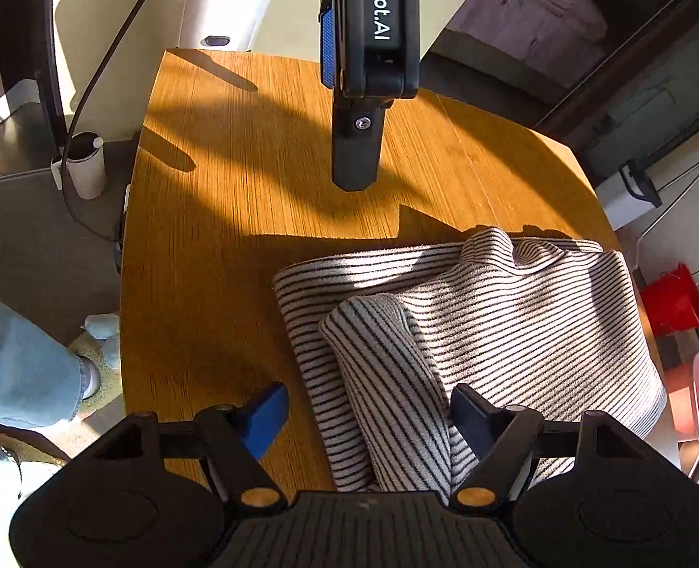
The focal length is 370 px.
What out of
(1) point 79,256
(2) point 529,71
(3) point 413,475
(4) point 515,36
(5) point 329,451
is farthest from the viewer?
(2) point 529,71

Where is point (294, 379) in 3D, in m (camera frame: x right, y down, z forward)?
(-0.028, 0.048, 0.179)

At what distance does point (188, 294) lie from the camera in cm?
17.9

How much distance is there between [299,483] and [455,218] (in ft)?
0.74

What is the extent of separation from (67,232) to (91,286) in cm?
15.1

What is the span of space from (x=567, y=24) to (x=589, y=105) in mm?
646

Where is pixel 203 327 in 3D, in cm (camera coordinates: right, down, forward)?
(-7.4, 2.1, 17.5)

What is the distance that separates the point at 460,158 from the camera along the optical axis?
0.33 meters

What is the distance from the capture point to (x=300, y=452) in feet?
0.54

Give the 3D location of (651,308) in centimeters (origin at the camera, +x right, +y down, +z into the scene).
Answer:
(144.3, 9.4, 132.0)

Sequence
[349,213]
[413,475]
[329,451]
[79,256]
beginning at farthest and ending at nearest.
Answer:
[79,256] → [349,213] → [329,451] → [413,475]

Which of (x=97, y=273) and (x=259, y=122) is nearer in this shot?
(x=259, y=122)

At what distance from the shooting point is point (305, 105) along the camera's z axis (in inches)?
11.00

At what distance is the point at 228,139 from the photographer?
0.23m

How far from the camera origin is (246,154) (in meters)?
0.23

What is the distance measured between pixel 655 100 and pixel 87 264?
2.37 m

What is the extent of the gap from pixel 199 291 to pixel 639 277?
2119mm

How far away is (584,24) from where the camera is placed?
1.18m

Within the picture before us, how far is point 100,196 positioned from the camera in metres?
0.67

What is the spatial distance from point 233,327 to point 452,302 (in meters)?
0.12

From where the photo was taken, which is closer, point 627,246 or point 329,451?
point 329,451

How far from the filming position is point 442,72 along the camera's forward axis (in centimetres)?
143.2

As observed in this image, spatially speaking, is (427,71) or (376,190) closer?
(376,190)
